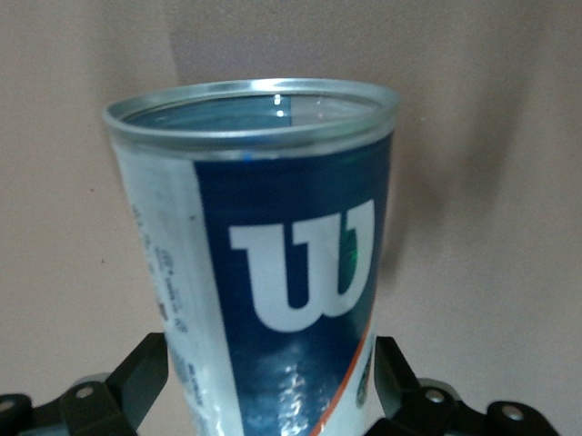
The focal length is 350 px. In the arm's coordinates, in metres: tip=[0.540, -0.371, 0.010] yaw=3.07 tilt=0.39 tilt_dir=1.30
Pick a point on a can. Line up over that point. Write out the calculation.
Can: pixel (255, 179)
Going straight down, the gripper lands at: (277, 322)
Error right in the picture ~ 0.005 m, after correcting for the viewing angle (in raw pixels, the point is left of the landing spot)
Error up in the picture ~ 0.100 m
Picture right, in the arm's axes = (cos(yaw), sin(yaw)) = (cos(3.07), sin(3.07)) = (-0.997, 0.072)
Picture up, in the arm's axes = (-sin(yaw), cos(yaw)) = (-0.072, -0.997)
Move = error right * picture right + error up * picture up = 0.005 * (-0.997, 0.072) + 0.100 * (-0.072, -0.997) = (-0.012, -0.099) m
New position = tip + move = (0.540, -0.371) + (-0.012, -0.099) = (0.528, -0.470) m
Length of the move = sqrt((-0.012)**2 + (-0.099)**2) = 0.100 m
Lined up before moving (within 0.02 m)? 0.100 >= 0.02, so no
